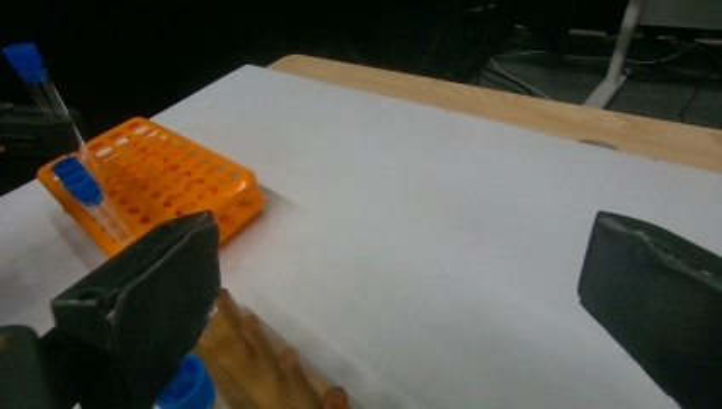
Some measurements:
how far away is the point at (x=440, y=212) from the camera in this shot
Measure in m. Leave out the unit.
0.315
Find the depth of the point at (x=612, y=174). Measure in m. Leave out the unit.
0.311
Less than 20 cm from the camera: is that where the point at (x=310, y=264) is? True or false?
False.
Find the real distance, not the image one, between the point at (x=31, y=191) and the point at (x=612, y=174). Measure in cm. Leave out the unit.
63.7
